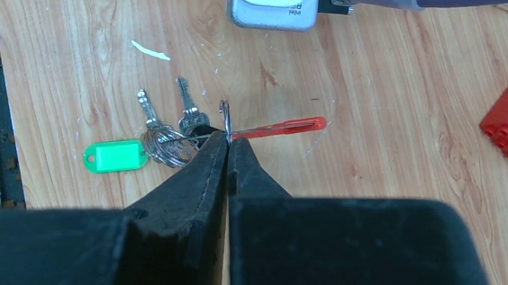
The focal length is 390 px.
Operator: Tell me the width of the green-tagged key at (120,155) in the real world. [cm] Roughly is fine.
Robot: ~2 centimetres.
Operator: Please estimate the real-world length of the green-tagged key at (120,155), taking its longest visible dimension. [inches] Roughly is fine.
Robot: ~2 inches.
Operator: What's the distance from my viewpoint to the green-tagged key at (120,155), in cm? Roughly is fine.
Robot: ~29 centimetres.
